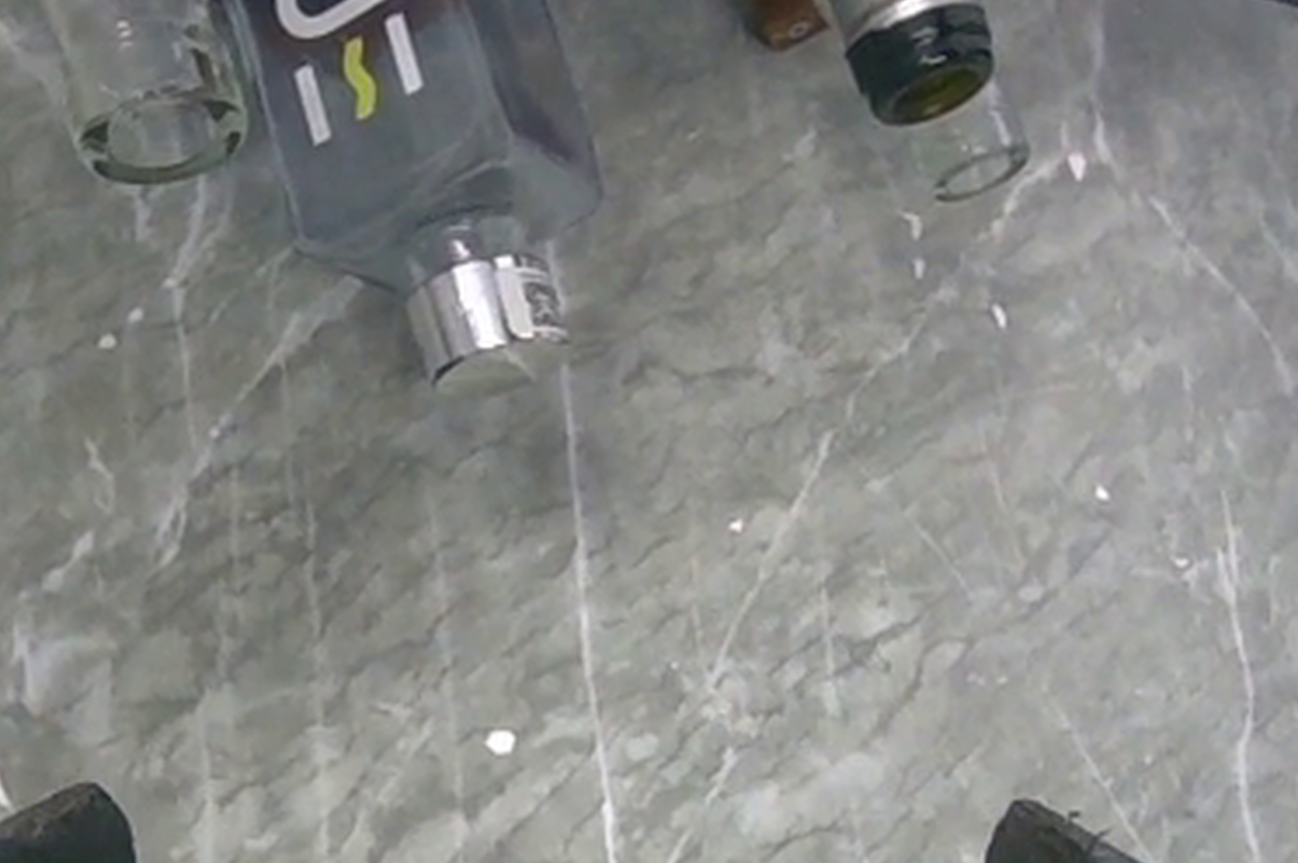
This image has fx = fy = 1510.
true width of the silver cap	1.3 inches
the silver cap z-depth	13.2 inches
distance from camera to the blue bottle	12.9 inches
